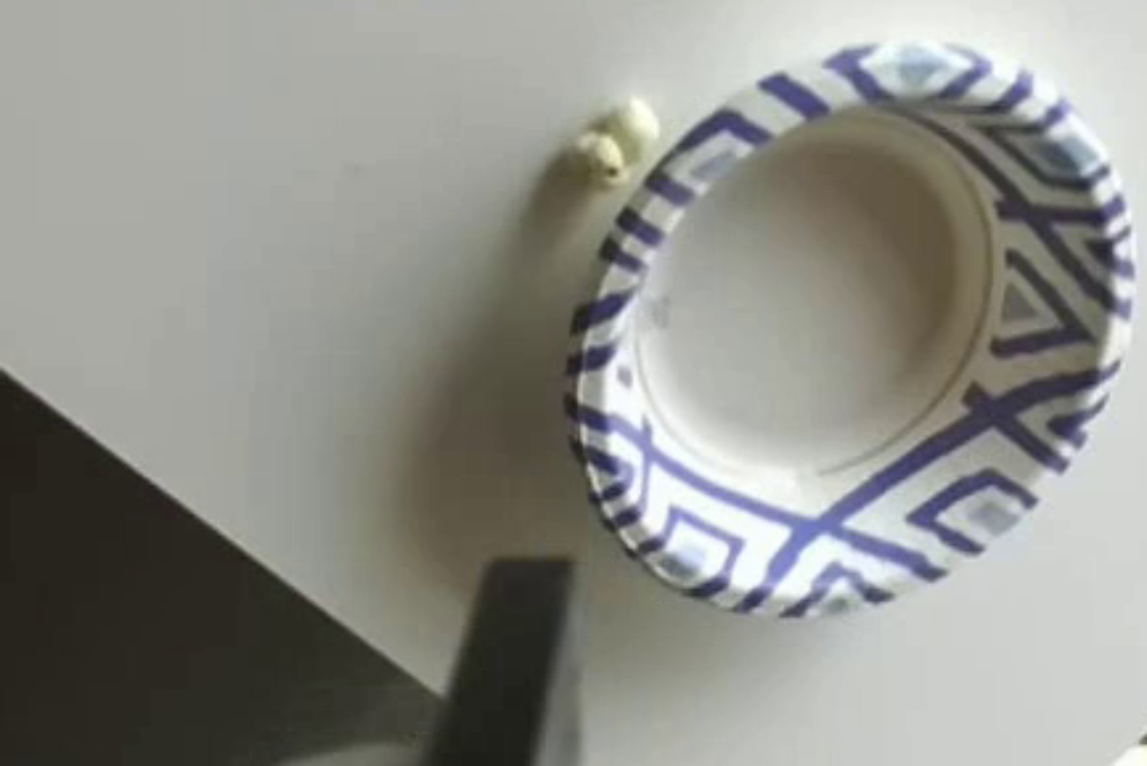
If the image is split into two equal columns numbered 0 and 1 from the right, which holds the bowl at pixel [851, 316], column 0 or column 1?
Column 0

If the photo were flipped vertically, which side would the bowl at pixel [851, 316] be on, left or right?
Right

